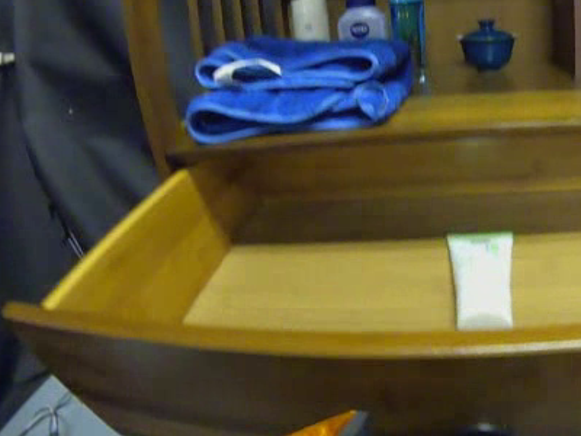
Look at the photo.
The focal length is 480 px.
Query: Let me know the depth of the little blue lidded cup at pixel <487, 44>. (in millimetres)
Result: Estimated at 472 mm.
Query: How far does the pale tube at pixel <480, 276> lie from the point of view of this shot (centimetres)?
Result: That's 33.8 cm.
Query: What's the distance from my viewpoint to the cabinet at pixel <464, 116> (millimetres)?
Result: Estimated at 347 mm.
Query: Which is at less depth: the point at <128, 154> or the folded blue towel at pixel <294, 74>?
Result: That's the folded blue towel at pixel <294, 74>.
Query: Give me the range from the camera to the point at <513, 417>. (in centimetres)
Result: 15.5 cm or so.
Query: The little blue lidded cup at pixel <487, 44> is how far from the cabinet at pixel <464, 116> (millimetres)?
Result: 201 mm
